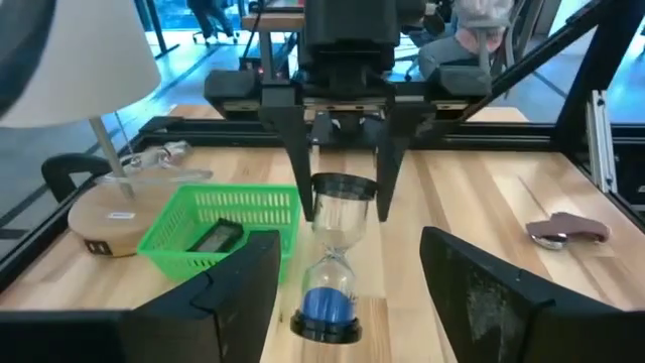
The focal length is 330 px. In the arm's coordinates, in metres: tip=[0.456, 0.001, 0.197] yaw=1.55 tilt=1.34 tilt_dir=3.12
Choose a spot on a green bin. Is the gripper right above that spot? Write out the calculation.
Green bin: at (214, 239)
Going straight down, the gripper lands: below the image
Offset right in the image ≈ -0.143 m
Offset up in the image ≈ 0.200 m
Image right, in the arm's axes = (cos(yaw), sin(yaw)) = (cos(1.55), sin(1.55)) = (0.021, 1.000)
Image up, in the arm's axes = (-sin(yaw), cos(yaw)) = (-1.000, 0.021)
Move = offset right · image right + offset up · image up = -0.143 · (0.021, 1.000) + 0.200 · (-1.000, 0.021) = (-0.203, -0.139) m
Target = tip + move = (0.456, 0.001) + (-0.203, -0.139) = (0.253, -0.138) m
Distance to move = √((-0.203)² + (-0.139)²) = 0.246 m
Lined up (within 0.02 m)? 0.246 ≥ 0.02, so no
